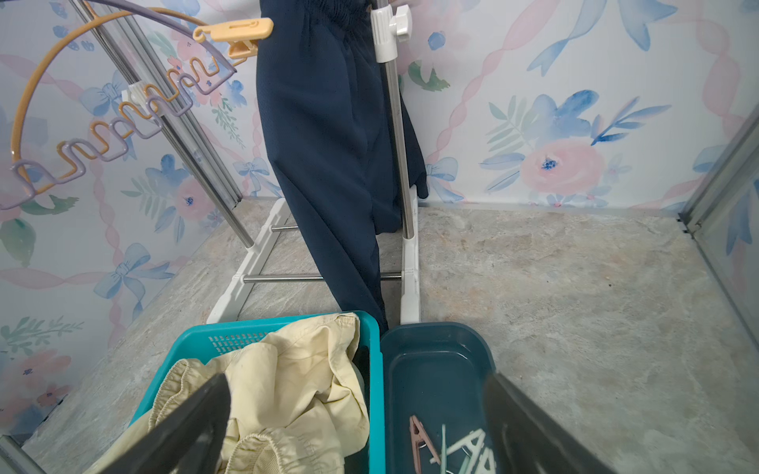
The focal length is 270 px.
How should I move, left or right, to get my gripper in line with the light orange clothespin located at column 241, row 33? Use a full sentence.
To line up with the light orange clothespin located at column 241, row 33, the gripper must shift left.
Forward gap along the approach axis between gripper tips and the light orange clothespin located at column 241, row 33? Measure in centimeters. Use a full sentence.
Depth-wise, along the approach, the light orange clothespin located at column 241, row 33 lies in front of the fingers by 19.0 centimeters.
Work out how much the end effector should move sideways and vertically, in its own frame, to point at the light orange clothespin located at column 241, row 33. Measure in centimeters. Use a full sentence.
The in-plane displacement from the gripper axis to the light orange clothespin located at column 241, row 33 amounts to 9.8 centimeters to the left and 12.8 centimeters up.
